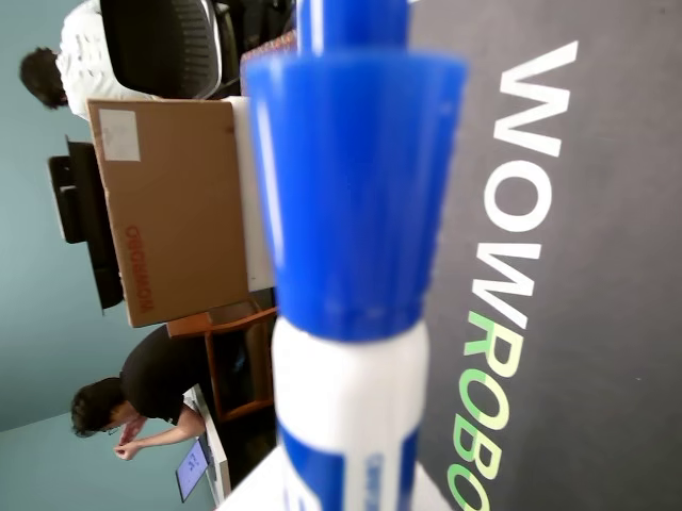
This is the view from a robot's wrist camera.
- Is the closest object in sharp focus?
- No, the marker close to the camera looks blurry.
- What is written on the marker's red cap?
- The cap is blue, not red.
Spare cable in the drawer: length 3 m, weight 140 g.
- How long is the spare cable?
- 3 m
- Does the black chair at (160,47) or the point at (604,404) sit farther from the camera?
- The black chair at (160,47)
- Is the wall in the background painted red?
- No, the wall is a blue-green colour.
